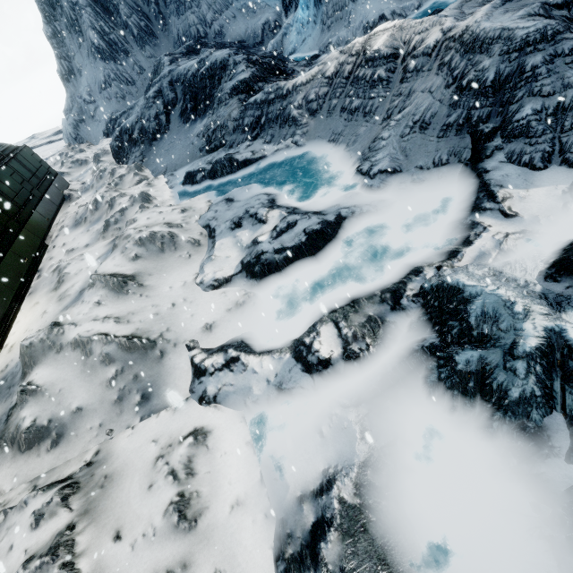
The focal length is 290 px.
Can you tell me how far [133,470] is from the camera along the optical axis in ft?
14.5

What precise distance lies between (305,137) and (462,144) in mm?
5369

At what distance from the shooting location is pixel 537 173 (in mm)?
5125

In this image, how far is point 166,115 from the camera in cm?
1662

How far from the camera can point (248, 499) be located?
3.93 metres

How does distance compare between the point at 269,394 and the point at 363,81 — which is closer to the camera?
the point at 269,394

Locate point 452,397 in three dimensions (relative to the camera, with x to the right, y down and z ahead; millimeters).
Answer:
(2115, 1408, 3648)

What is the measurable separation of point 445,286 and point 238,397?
148 inches

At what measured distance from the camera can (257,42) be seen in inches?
915

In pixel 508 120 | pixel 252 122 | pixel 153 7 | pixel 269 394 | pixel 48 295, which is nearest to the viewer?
pixel 269 394

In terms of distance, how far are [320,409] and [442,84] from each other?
783 centimetres

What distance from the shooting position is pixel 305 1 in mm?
17016

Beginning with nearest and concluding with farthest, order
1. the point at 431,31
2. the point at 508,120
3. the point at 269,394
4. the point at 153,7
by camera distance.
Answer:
the point at 269,394, the point at 508,120, the point at 431,31, the point at 153,7

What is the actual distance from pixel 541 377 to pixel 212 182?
11307 millimetres

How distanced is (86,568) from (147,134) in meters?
18.8

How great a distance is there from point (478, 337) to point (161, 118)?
758 inches

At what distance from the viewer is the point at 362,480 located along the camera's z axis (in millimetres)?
3533

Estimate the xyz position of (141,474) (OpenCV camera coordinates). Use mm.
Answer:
(-2204, 2841, 4340)

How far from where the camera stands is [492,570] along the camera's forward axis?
288 cm

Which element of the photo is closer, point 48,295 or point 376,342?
point 376,342

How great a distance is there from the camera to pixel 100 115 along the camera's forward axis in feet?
86.8

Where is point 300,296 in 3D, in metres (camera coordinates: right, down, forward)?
(0.29, 0.22, 6.09)

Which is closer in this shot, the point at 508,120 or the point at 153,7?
the point at 508,120
